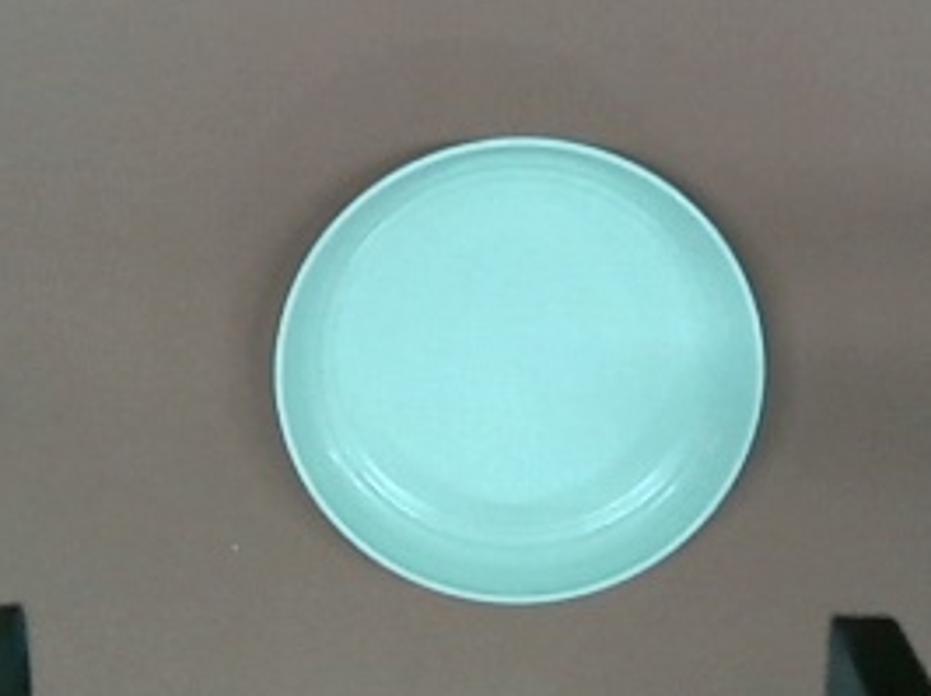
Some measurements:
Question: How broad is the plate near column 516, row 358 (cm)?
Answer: ~19.8 centimeters

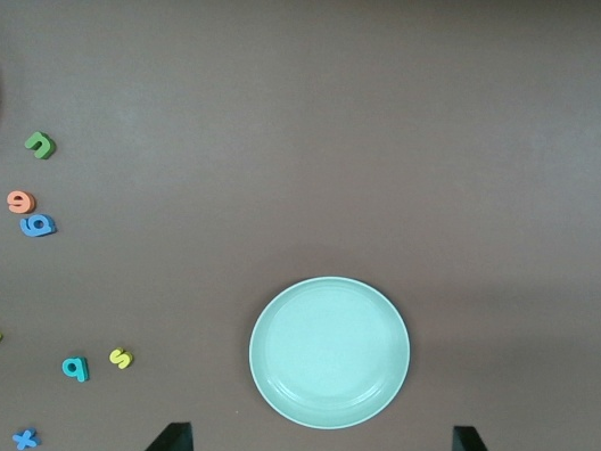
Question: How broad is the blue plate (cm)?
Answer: ~19.7 centimeters

